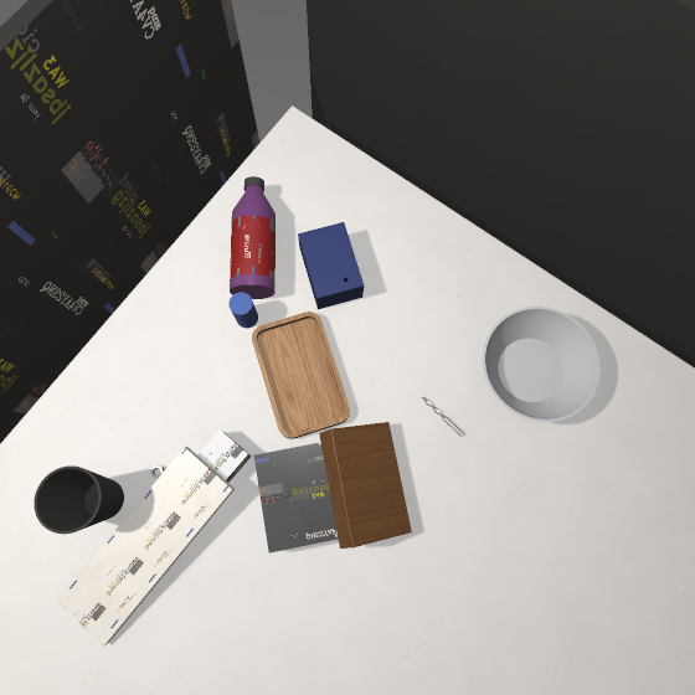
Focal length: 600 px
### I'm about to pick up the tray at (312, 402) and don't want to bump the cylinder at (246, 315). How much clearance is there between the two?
roughly 1.0 cm

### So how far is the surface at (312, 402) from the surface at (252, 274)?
roughly 19.5 cm

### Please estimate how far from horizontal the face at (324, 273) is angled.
roughly 0°

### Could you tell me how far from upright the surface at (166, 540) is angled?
roughly 81°

